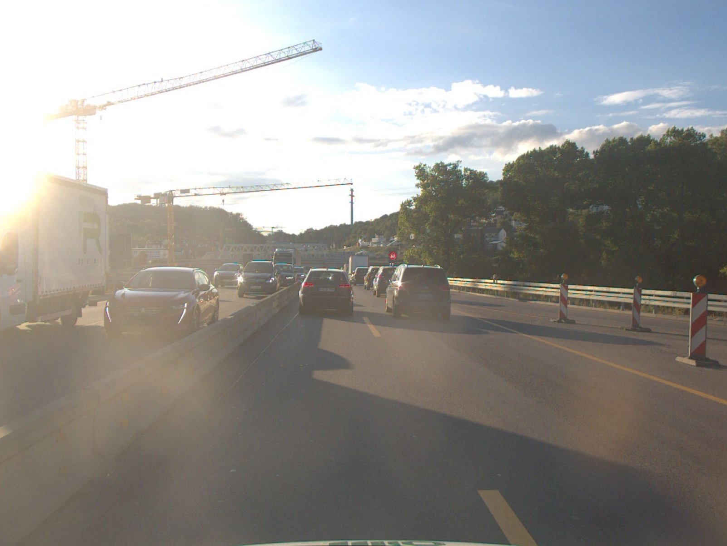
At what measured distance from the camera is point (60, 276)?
1582 cm

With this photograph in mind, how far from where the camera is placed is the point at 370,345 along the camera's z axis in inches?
570

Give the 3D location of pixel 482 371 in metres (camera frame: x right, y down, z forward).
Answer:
(1.77, 1.40, 10.99)

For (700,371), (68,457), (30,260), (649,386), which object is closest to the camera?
(68,457)

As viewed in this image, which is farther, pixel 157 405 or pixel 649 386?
pixel 649 386

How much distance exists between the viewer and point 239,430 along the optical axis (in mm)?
6901

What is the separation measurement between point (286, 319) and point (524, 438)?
47.7 feet

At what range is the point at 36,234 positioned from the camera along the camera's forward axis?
15.2 m

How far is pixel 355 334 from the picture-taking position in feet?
54.1

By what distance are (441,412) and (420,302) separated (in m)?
14.1

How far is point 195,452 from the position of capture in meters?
6.10

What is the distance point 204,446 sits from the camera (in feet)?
20.5

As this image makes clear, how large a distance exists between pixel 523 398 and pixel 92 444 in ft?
17.2

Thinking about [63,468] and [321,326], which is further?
[321,326]

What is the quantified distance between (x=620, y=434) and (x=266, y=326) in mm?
12271

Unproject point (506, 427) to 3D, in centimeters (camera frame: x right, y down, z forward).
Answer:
(137, 141, 706)

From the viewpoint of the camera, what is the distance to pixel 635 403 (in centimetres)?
841

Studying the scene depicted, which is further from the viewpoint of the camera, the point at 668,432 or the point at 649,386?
the point at 649,386

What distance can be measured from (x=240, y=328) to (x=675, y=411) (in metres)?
8.29

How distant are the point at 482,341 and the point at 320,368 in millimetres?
5454

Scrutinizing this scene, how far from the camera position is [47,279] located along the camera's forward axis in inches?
609

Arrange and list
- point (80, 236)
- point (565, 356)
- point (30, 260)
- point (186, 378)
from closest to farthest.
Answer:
point (186, 378) < point (565, 356) < point (30, 260) < point (80, 236)

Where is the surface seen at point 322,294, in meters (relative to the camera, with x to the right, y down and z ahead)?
(-1.23, 0.60, 21.95)
